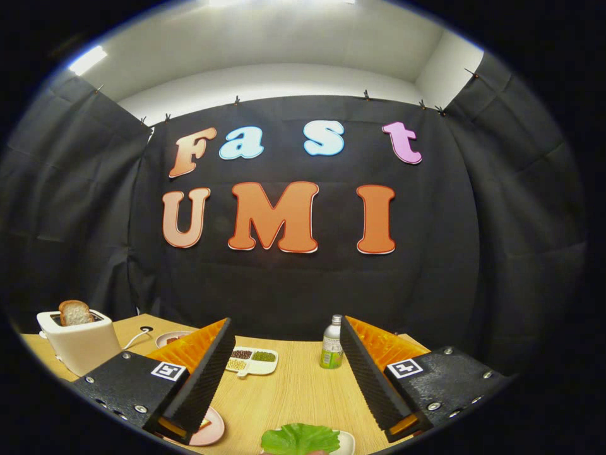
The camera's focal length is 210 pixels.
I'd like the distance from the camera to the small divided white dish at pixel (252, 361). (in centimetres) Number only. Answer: 42.9
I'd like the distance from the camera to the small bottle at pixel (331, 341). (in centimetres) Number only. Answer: 42.7
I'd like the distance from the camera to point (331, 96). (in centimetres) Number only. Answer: 91.6
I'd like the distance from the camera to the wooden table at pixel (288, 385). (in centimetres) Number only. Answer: 34.1
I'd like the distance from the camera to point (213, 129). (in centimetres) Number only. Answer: 93.5
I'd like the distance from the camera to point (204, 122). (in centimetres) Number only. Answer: 95.4
